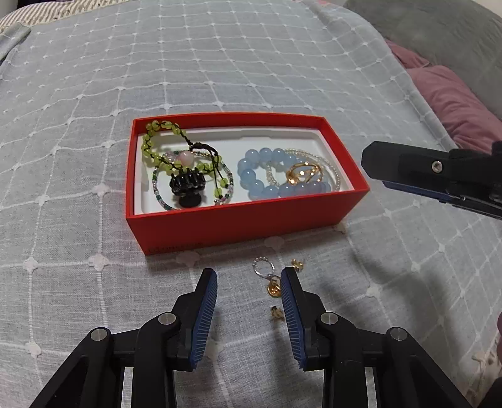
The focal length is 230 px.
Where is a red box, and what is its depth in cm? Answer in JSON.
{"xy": [239, 221], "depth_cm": 15.2}
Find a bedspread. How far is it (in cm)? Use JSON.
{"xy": [417, 264], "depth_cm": 20.1}
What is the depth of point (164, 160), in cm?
16.1
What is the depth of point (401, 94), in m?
0.439
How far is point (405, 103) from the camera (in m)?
0.434
